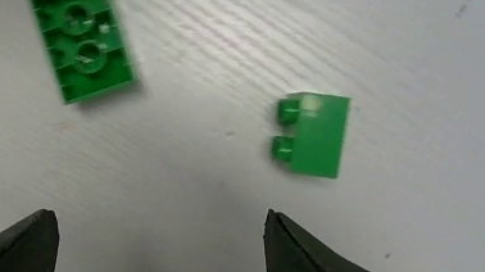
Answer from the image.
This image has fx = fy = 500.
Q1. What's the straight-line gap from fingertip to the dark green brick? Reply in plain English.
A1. I estimate 0.093 meters.

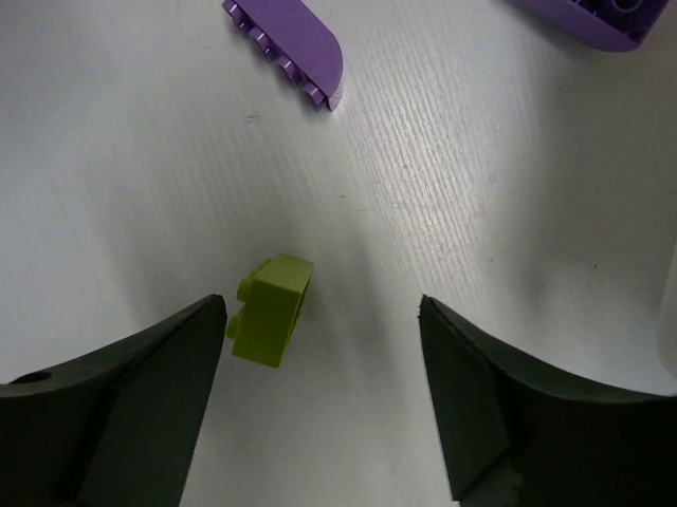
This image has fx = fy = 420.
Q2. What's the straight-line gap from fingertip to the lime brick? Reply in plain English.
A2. I estimate 0.019 meters.

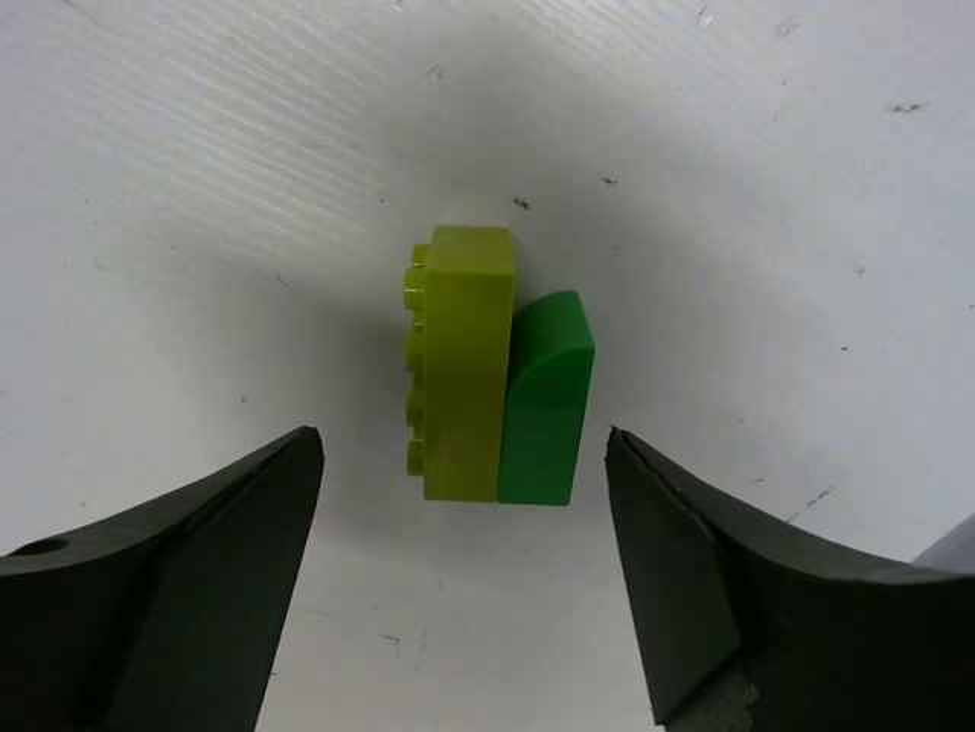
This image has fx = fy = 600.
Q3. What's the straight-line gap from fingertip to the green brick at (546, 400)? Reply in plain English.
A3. I estimate 0.025 meters.

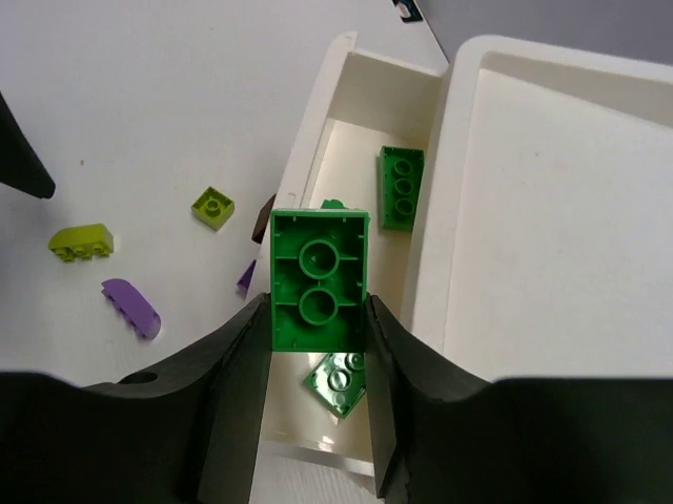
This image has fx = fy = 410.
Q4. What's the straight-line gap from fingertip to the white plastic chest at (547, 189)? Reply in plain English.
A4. I estimate 0.160 meters.

